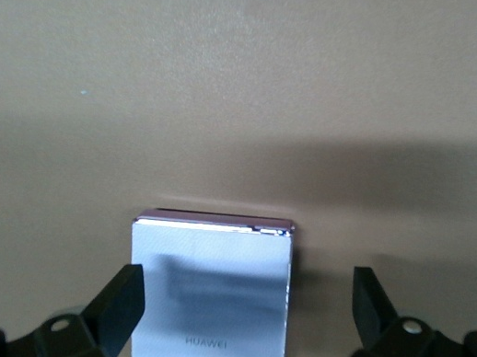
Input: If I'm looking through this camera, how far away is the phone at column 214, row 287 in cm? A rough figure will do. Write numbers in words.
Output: sixteen centimetres
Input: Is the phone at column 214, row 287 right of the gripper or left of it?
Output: left
